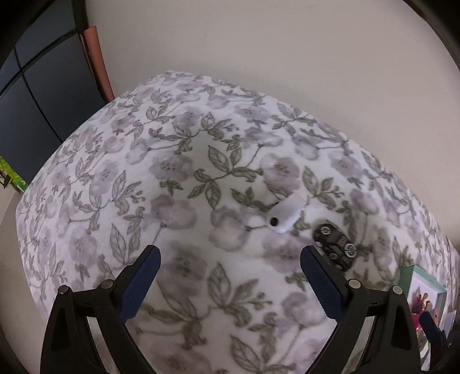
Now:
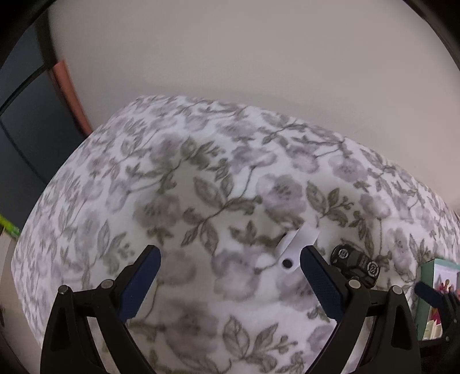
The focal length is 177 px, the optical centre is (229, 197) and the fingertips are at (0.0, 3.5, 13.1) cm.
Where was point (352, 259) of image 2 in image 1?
[333, 237]
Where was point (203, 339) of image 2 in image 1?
[190, 280]
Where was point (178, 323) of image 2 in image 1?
[171, 263]
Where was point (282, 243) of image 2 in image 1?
[273, 209]
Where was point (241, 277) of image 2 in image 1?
[234, 231]
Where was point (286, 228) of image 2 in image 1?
[279, 199]
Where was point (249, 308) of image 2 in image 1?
[235, 259]
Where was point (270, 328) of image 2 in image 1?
[251, 282]
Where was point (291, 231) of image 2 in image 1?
[283, 202]
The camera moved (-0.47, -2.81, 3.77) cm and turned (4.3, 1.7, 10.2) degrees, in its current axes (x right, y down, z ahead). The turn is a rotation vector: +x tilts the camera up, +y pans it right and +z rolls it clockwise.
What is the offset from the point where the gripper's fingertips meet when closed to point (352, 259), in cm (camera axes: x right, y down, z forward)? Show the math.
In image 1: (333, 237)
Lens distortion: too large to triangulate
Depth ≈ 15.0 cm
Right of the camera ≈ 13.5 cm
Down from the camera ≈ 6.7 cm
Offset = (right, down, depth) - fingertips = (13.5, 6.7, 15.0) - (0.0, 3.5, 13.1) = (13.5, 3.2, 1.9) cm
Would the fingertips close on that exact spot? no
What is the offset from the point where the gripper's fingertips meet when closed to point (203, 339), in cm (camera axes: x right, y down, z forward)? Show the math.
In image 1: (190, 280)
Lens distortion: too large to triangulate
Depth ≈ 13.6 cm
Right of the camera ≈ -2.7 cm
Down from the camera ≈ 14.3 cm
Offset = (right, down, depth) - fingertips = (-2.7, 14.3, 13.6) - (0.0, 3.5, 13.1) = (-2.7, 10.8, 0.5) cm
Would the fingertips close on that exact spot? no
